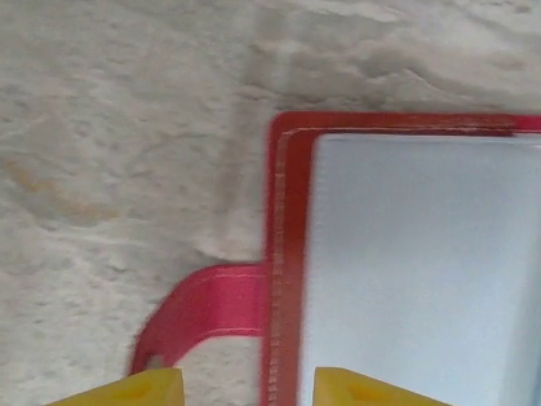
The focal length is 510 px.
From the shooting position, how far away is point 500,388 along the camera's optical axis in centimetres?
14.0

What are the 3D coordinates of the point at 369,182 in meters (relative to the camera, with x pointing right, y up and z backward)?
(0.025, 0.005, -0.130)

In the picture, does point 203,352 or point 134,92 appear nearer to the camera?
point 134,92

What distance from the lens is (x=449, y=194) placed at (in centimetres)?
13.0

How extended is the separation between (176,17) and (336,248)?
0.231 ft

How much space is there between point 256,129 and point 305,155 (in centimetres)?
1.4

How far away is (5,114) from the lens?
0.413 ft

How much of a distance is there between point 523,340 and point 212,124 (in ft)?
0.321

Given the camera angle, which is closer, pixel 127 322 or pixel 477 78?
pixel 477 78

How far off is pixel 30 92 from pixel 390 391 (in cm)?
10.7

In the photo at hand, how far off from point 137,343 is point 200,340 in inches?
0.70

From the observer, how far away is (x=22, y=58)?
0.399 feet

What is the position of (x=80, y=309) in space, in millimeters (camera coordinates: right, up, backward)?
(-54, -31, -142)

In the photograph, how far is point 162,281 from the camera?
13.9 centimetres

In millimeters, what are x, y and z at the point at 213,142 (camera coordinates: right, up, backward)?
(-14, 15, -127)

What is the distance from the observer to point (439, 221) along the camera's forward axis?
13.2cm

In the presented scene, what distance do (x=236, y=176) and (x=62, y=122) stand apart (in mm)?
47

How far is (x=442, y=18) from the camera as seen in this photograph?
118mm

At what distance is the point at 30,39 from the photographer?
0.121m

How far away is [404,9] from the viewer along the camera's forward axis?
11.8 cm
